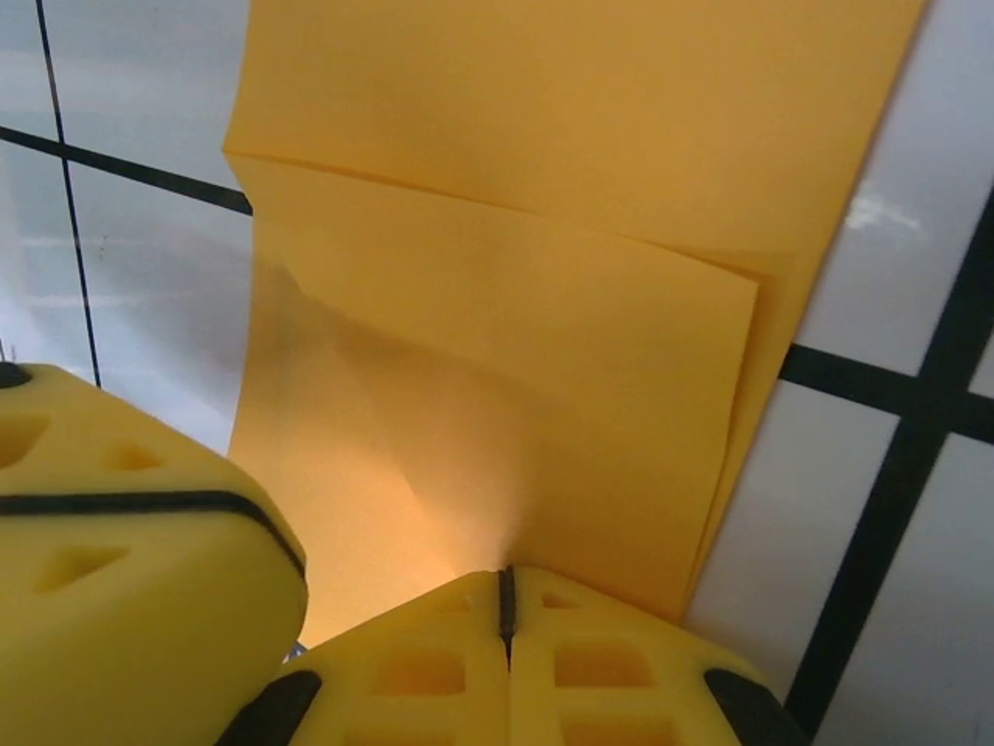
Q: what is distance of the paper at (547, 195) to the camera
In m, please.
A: 0.075 m
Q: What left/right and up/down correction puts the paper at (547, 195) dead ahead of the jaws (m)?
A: 0.004 m right, 0.059 m up
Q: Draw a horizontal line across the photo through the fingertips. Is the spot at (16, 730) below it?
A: yes
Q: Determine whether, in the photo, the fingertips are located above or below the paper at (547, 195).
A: below
